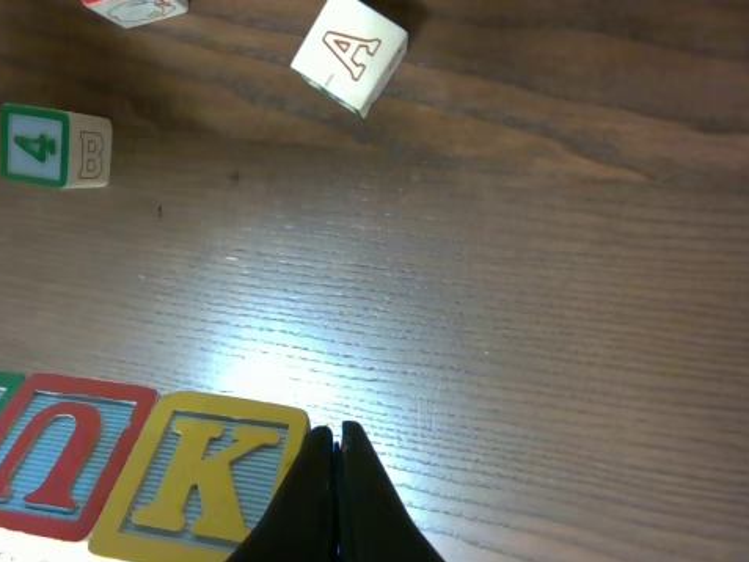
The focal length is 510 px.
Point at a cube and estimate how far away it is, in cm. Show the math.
Position in the image: (55, 142)
Edge pixels: (49, 185), (60, 110)
Size in the image = √((60 - 49)² + (185 - 110)²) = 76 px
True size ≈ 2.9 cm
Depth = focal length · true size / size in the image = 510 · 2.9 / 76 = 19.5 cm
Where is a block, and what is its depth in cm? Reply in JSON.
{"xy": [352, 49], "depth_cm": 17.3}
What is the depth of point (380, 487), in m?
0.069
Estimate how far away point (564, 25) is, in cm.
18.8
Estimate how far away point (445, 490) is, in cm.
23.2
